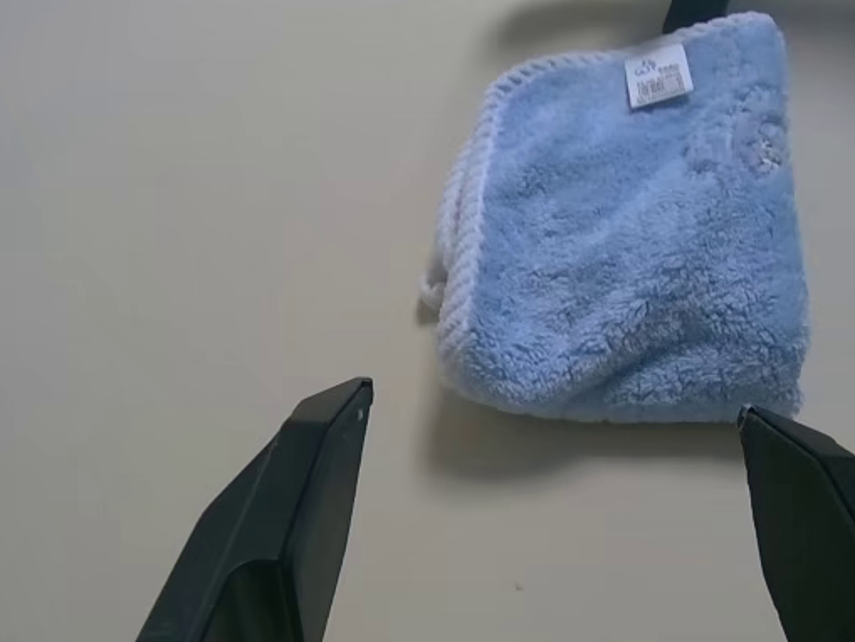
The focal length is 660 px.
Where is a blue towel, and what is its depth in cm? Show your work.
Position in the image: (615, 279)
Edges: (436, 244), (795, 212)
Span in the image = sqrt((795 - 436)^2 + (244 - 212)^2) = 360 px
Actual span: about 13.8 cm
Distance = focal length * actual span / span in the image = 660 * 13.8 / 360 = 25.3 cm
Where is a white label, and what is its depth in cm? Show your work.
Position in the image: (659, 74)
Edges: (626, 83), (688, 66)
Span in the image = sqrt((688 - 626)^2 + (83 - 66)^2) = 64 px
Actual span: about 2.6 cm
Distance = focal length * actual span / span in the image = 660 * 2.6 / 64 = 26.8 cm
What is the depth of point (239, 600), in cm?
7.7
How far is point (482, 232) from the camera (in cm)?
26.5
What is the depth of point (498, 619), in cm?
20.9
